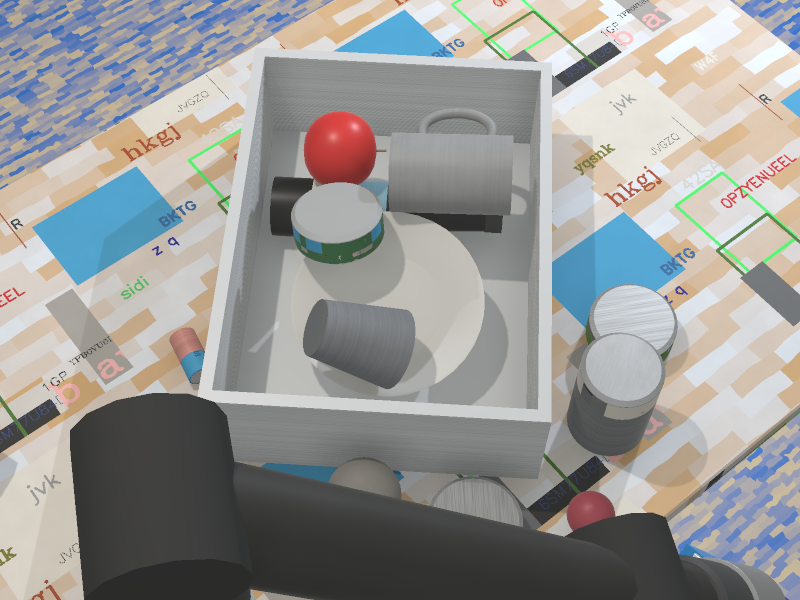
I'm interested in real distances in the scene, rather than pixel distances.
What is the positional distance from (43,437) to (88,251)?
20.9cm

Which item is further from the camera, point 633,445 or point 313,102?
point 313,102

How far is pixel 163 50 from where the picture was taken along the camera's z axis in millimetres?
2638

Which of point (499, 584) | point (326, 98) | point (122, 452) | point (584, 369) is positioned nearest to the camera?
point (122, 452)

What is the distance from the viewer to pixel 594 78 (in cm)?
141.5

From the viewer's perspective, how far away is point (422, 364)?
1177 mm

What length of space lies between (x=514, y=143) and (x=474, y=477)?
407 millimetres

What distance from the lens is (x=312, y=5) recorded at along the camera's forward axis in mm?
2707

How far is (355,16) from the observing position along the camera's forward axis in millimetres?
1462

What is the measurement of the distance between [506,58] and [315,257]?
40.8 cm

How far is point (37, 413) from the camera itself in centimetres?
119.6

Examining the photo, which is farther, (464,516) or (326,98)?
(326,98)

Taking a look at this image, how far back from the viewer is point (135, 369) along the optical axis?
1.221 meters

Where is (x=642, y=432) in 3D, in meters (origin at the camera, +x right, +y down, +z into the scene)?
(0.222, 0.121, 1.155)

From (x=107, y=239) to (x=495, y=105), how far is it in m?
0.424

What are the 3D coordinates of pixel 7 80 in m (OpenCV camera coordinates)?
(-0.806, -0.451, 2.594)

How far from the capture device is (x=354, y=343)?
1104mm
